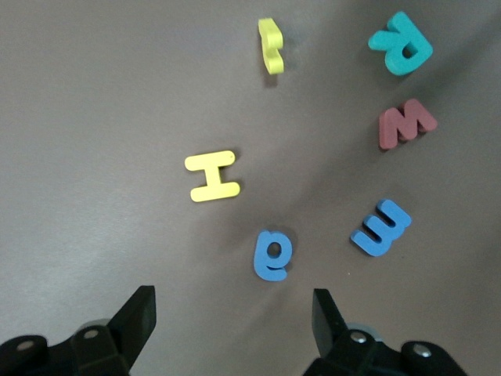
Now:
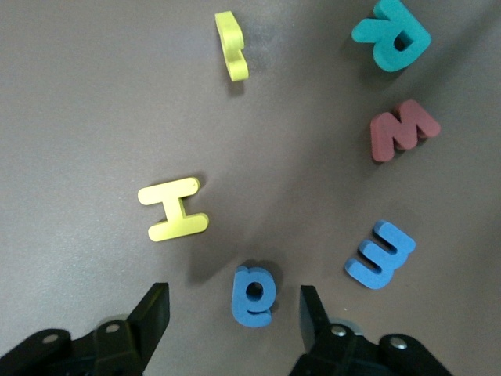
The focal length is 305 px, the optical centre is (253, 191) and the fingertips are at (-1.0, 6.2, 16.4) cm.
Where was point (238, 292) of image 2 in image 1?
[260, 249]
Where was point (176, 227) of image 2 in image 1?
[213, 191]
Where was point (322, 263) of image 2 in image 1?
[332, 231]
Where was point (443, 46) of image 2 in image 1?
[443, 56]
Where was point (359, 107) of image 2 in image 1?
[371, 102]
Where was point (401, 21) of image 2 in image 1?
[408, 34]
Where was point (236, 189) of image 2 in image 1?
[264, 164]
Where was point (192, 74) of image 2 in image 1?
[235, 66]
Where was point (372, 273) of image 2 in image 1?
[373, 242]
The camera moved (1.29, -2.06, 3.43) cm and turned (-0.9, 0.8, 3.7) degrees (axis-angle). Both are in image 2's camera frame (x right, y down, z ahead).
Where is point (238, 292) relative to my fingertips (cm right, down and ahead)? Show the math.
Same point in image 1: (260, 249)
Lens distortion: small
With the camera's turn undone = (260, 249) rotated by (0.9, -0.8, -3.7) degrees = (259, 244)
Shift in y = 244 - 292 = -48 px
Pixels from centre = 244 - 191 = 53 px
Depth = (focal length · move down - pixels from centre · move ahead) / shift = (305 · (-2.06) - 53 · 3.43) / (-48) = (-628.3 - 181.79) / (-48) = -810.09 / (-48) = 16.9 cm
Right of the camera = (x - centre x) · depth / focal length = (238 - 253) · 16.9 / 305 = -0.8 cm
Down from the camera = (y - centre y) · depth / focal length = (292 - 191) · 16.9 / 305 = 5.6 cm
Offset = (right, down, depth) - fingertips = (-0.8, 5.6, 16.9) - (-1.0, 6.2, 16.4) = (0.2, -0.6, 0.5) cm
Is that point where the fingertips would close? maybe
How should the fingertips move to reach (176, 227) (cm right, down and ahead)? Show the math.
Same point in image 1: (213, 191)
Lens distortion: small
With the camera's turn undone = (213, 191) rotated by (0.9, -0.8, -3.7) degrees = (209, 189)
Shift in y = 189 - 227 = -38 px
Pixels from centre = 189 - 191 = -2 px
Depth = (focal length · move down - pixels from centre · move ahead) / shift = (305 · (-2.06) - (-2) · 3.43) / (-38) = (-628.3 - (-6.86)) / (-38) = -621.44 / (-38) = 16.4 cm
Right of the camera = (x - centre x) · depth / focal length = (176 - 253) · 16.4 / 305 = -4.1 cm
Down from the camera = (y - centre y) · depth / focal length = (227 - 191) · 16.4 / 305 = 1.9 cm
Offset = (right, down, depth) - fingertips = (-4.1, 1.9, 16.4) - (-1.0, 6.2, 16.4) = (-3.1, -4.3, 0.0) cm
Is that point where the fingertips would close? no
